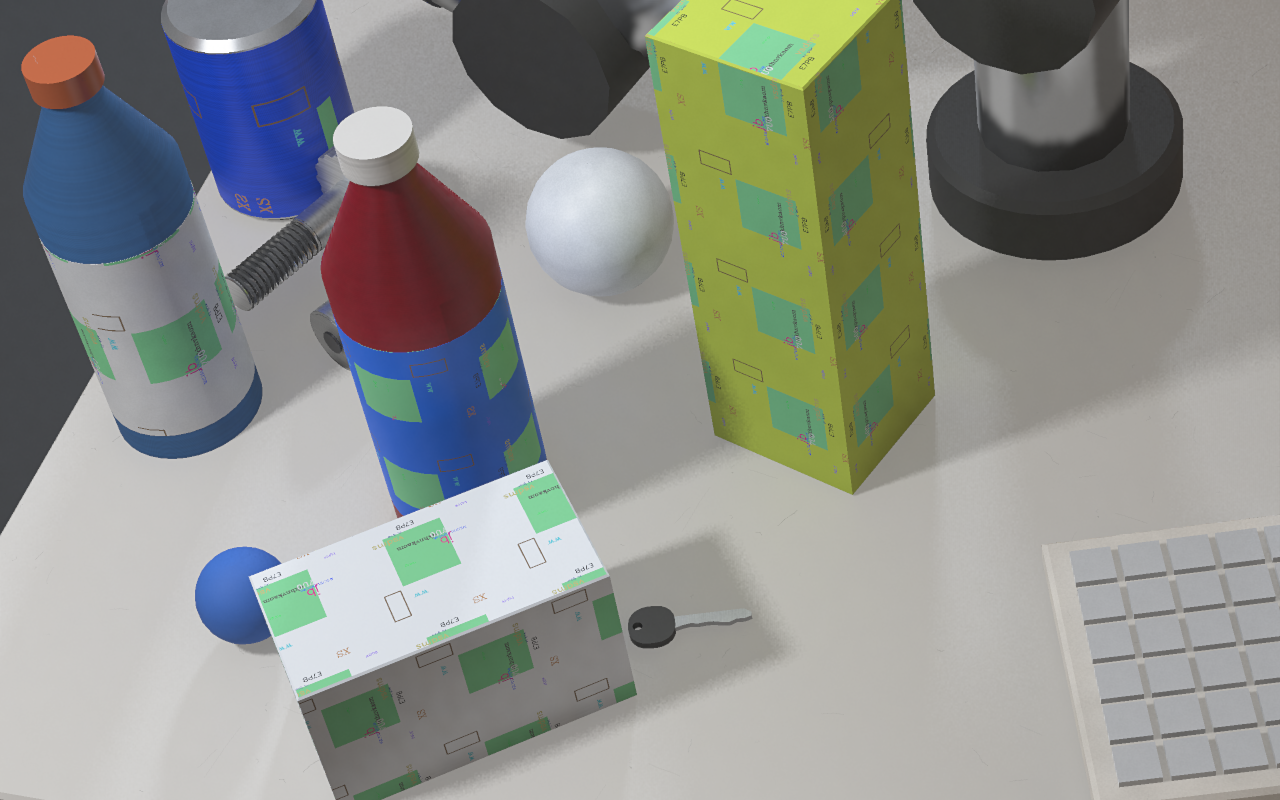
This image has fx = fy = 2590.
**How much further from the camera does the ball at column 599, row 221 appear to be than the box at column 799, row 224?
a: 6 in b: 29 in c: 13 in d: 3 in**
a

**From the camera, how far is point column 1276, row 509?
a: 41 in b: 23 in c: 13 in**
a

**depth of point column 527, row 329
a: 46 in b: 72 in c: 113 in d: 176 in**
a

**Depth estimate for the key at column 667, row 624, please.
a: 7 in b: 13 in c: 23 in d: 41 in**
d

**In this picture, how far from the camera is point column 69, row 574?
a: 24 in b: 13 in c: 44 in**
c

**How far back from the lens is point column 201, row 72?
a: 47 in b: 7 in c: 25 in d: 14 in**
a

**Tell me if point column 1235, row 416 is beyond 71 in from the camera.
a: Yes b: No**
b

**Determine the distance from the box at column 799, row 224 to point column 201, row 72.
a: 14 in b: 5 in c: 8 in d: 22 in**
a

